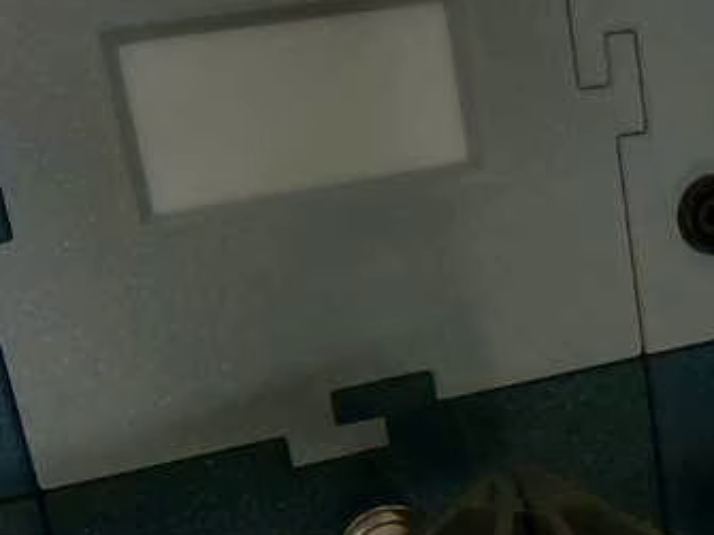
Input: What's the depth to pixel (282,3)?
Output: 14.1 cm.
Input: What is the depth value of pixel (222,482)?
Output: 14.5 cm.
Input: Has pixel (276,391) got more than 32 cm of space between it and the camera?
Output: No.
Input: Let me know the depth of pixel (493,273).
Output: 14.9 cm.
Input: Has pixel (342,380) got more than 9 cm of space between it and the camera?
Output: Yes.
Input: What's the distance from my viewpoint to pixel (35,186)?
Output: 13.8 cm.
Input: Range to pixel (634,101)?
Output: 15.0 cm.
